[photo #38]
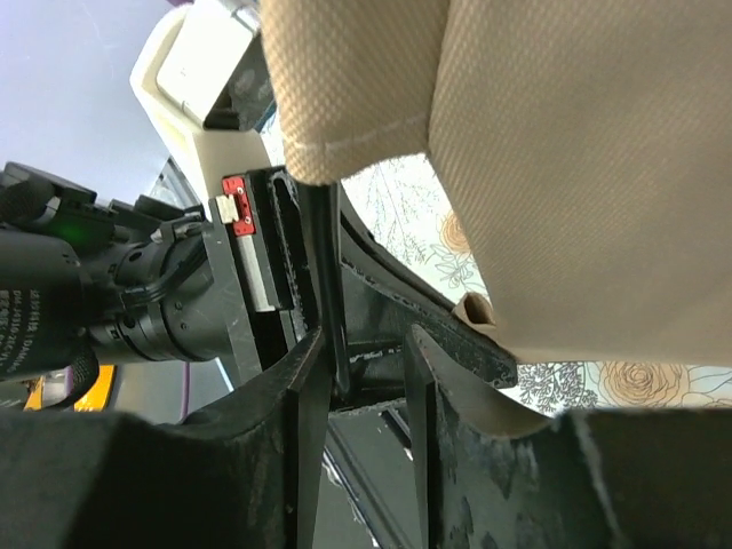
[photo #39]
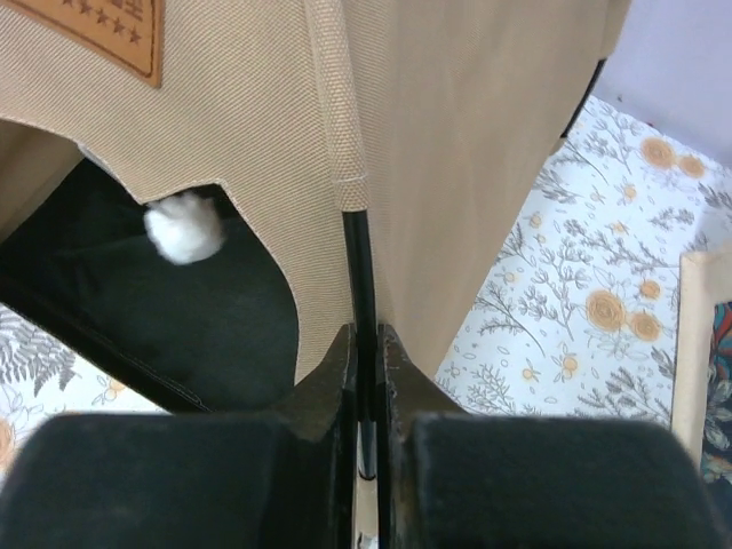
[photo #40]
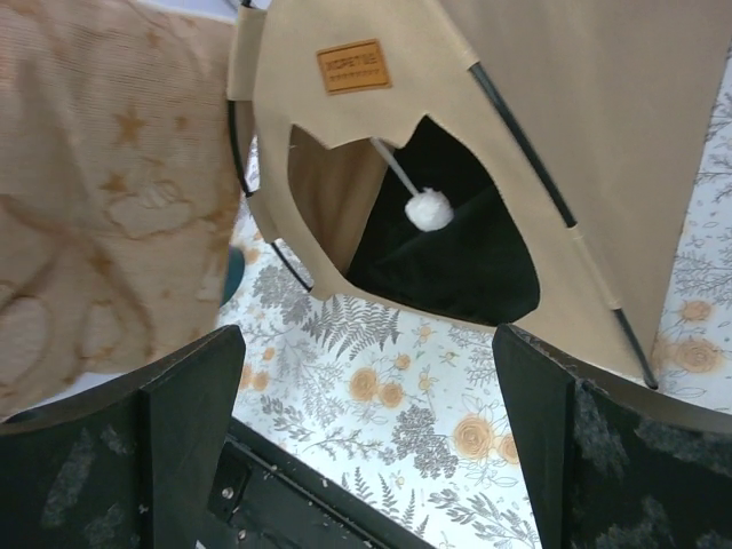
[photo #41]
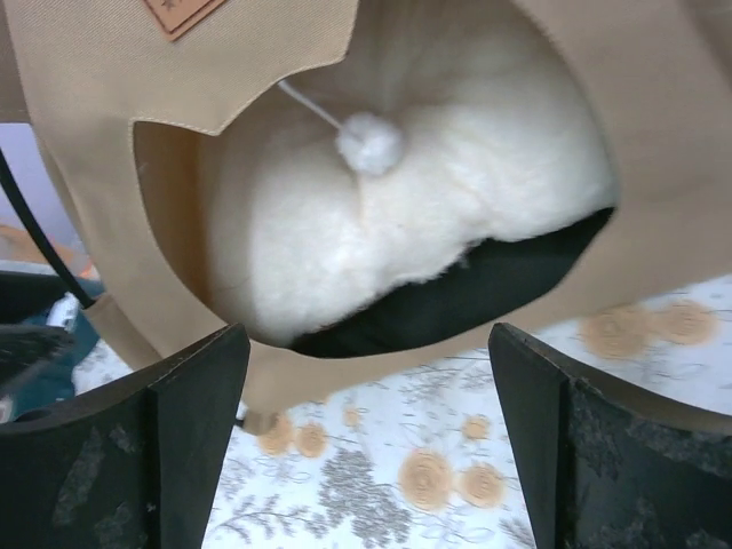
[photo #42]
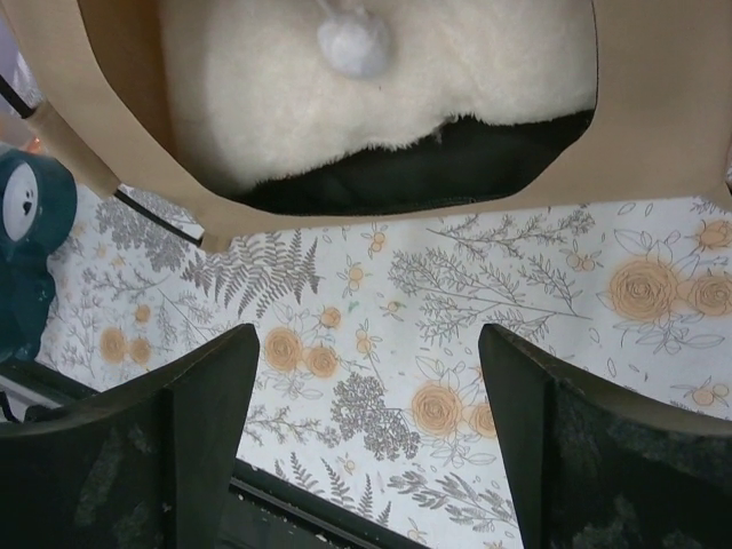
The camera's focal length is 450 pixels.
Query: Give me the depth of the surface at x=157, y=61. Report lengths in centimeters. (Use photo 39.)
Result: Depth: 12.9 cm.
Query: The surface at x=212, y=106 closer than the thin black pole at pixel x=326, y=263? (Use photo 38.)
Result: no
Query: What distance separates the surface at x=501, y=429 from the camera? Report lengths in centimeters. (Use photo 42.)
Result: That's 12.7 cm.
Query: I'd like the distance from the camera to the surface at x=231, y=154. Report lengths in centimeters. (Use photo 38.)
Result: Its depth is about 16.8 cm.
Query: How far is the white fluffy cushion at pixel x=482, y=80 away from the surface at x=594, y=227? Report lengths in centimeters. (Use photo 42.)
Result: Roughly 13.2 cm in a straight line.
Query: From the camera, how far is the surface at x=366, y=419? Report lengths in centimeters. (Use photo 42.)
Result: Somewhere near 37.4 cm.
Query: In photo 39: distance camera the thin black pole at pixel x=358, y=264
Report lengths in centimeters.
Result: 12.3 cm, roughly.
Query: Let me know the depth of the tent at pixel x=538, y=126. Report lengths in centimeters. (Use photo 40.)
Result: Estimated at 28.2 cm.
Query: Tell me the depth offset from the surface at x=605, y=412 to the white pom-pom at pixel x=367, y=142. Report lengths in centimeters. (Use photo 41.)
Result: The gap is 23.1 cm.
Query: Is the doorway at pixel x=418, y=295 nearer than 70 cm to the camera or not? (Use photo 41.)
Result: yes
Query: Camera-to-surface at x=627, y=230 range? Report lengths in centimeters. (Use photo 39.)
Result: About 45.0 cm from the camera.
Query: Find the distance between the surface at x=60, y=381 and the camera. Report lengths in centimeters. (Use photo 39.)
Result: Depth: 34.8 cm.
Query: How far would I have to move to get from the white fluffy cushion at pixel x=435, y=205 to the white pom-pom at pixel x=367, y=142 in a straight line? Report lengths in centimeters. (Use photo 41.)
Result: Roughly 6.4 cm in a straight line.
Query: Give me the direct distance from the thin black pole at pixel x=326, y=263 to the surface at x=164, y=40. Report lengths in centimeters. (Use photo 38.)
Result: Close to 9.9 cm.
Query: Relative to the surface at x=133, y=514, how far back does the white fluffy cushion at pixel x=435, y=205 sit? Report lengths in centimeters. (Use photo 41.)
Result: It's 21.9 cm farther away.
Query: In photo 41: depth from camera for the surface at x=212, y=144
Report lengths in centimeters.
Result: Roughly 33.7 cm.
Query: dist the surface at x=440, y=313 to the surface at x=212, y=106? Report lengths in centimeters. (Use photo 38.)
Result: Around 11.0 cm, point to point.
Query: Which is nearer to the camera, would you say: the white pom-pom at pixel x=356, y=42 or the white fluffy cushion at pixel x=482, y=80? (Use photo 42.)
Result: The white pom-pom is nearer the lens.
